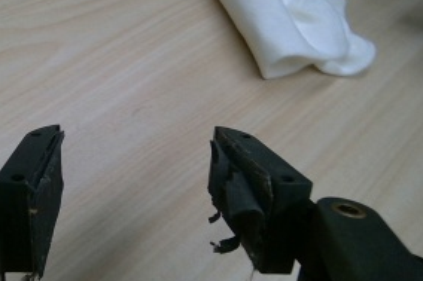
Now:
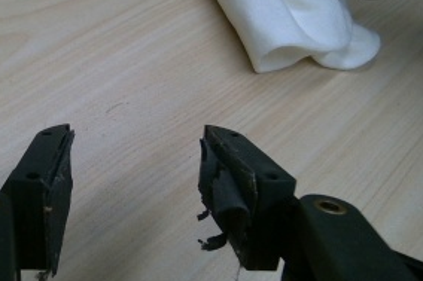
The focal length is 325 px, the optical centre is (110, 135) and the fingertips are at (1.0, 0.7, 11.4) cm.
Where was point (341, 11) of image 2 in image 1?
[340, 22]
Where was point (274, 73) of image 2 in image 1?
[280, 79]
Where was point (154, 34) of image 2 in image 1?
[171, 43]
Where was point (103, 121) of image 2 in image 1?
[130, 122]
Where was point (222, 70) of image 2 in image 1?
[233, 76]
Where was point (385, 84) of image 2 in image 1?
[379, 88]
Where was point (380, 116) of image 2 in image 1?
[376, 118]
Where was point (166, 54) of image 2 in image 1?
[182, 61]
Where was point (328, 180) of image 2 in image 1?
[330, 176]
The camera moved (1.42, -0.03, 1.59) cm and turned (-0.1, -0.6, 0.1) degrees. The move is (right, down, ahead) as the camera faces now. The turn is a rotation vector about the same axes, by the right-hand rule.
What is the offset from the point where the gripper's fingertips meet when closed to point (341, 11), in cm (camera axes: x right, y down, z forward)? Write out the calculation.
Same point in image 1: (340, 22)
Lens distortion: small
Corrected for the turn = (340, 22) rotated by (0.1, 0.6, -0.1) degrees = (345, 20)
Shift in y = 20 − 11 = 9 px, too small to triangulate
Depth ≈ 19.1 cm
Right of the camera ≈ 13.8 cm
Down from the camera ≈ -7.4 cm
From the fingertips = (right, down, depth) − fingertips = (13.8, -7.4, 19.1) − (1.0, 0.7, 11.4) = (12.8, -8.1, 7.7) cm
Between the fingers? no
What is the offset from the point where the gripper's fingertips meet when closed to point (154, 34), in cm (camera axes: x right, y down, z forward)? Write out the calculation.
Same point in image 1: (171, 43)
Lens distortion: small
Corrected for the turn = (171, 43) rotated by (0.1, 0.6, -0.1) degrees = (174, 42)
Shift in x = 174 − 154 = 20 px
Pixels from centre = 174 − 110 = 64 px
Depth = (focal length × move right − pixels from centre × move ahead) ÷ shift = (325 × 1.42 − 64 × 1.59) ÷ 20 = (461.5 − 101.76) ÷ 20 = 359.74 ÷ 20 = 18.0 cm
Right of the camera = (x − centre x) × depth ÷ focal length = (154 − 110) × 18.0 ÷ 325 = 2.4 cm
Down from the camera = (y − centre y) × depth ÷ focal length = (34 − 135) × 18.0 ÷ 325 = -5.6 cm
From the fingertips = (right, down, depth) − fingertips = (2.4, -5.6, 18.0) − (1.0, 0.7, 11.4) = (1.4, -6.3, 6.6) cm
Between the fingers? no
